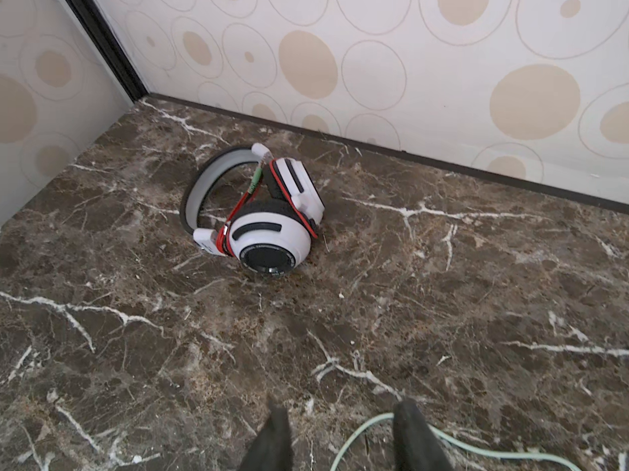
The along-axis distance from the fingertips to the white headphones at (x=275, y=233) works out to 28 cm.
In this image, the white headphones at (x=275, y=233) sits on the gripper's left.
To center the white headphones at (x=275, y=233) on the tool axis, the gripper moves 7 cm to the left and 9 cm down.
